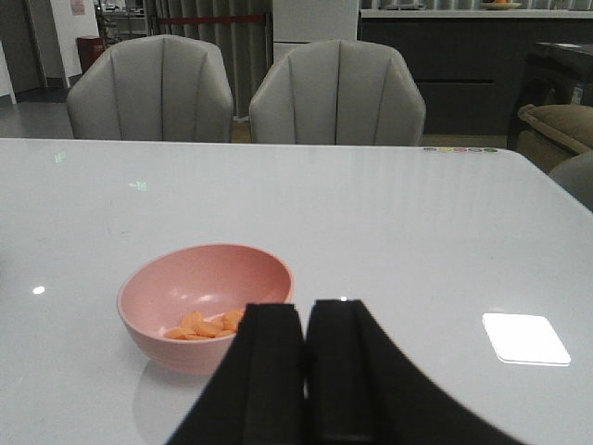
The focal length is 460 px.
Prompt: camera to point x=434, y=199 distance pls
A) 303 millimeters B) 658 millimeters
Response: B) 658 millimeters

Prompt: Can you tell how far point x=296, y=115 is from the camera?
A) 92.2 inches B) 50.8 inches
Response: B) 50.8 inches

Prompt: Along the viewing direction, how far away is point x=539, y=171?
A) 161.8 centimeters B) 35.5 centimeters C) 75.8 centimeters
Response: C) 75.8 centimeters

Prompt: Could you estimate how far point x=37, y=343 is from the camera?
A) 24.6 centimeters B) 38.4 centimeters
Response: B) 38.4 centimeters

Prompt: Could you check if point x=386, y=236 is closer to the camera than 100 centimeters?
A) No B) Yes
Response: B) Yes

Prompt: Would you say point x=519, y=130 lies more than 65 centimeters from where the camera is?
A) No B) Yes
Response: B) Yes

